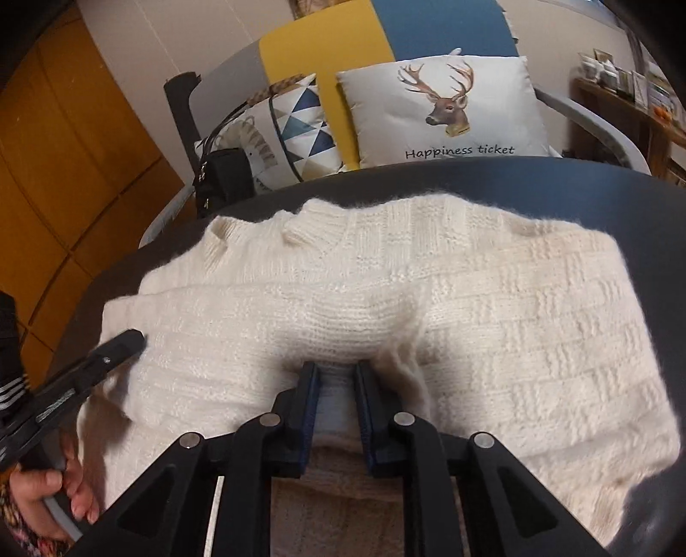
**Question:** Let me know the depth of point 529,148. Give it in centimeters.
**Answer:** Point 529,148 sits about 42.8 cm away.

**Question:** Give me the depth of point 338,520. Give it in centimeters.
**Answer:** Somewhere near 8.0 cm.

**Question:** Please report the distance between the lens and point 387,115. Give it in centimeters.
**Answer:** I'd estimate 50.3 cm.

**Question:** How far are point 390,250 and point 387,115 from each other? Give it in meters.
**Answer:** They're about 0.541 m apart.

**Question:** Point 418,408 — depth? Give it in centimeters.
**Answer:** Maybe 9.2 cm.

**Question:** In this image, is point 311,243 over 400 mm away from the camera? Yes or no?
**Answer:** No.

